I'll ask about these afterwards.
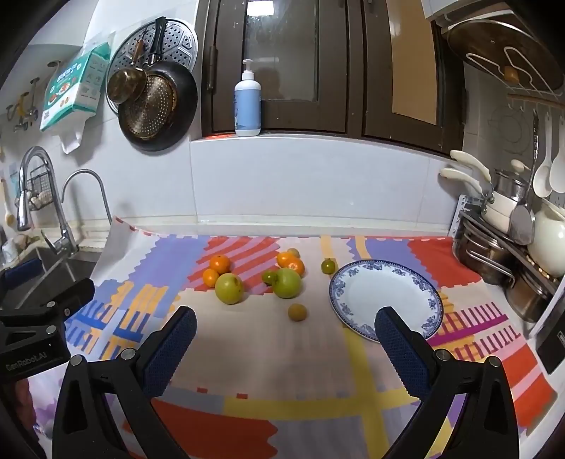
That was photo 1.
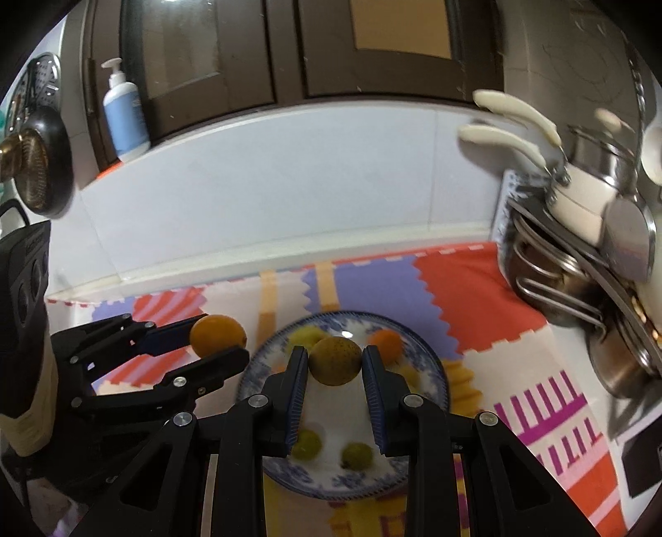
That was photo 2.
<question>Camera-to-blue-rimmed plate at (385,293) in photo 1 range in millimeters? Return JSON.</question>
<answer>{"estimate_mm": 363}</answer>
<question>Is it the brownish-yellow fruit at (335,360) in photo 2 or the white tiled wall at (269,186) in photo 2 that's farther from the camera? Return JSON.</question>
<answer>{"estimate": "white tiled wall"}</answer>
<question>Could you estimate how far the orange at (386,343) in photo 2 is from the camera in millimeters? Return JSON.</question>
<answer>{"estimate_mm": 251}</answer>
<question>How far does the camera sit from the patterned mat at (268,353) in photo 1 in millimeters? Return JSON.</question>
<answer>{"estimate_mm": 263}</answer>
